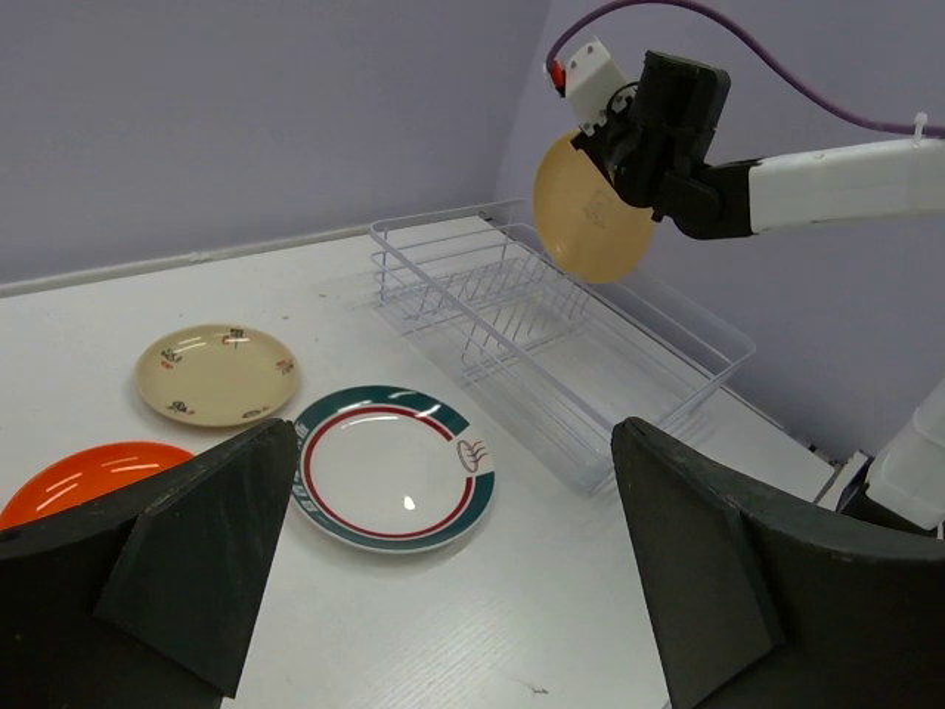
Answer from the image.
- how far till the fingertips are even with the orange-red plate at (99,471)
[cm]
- About 14.2 centimetres.
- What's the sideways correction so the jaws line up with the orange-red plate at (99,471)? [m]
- 0.298 metres to the left, roughly.
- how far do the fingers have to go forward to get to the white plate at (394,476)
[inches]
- Estimated 7.1 inches.
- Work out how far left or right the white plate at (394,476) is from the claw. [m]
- Approximately 0.071 metres to the left.
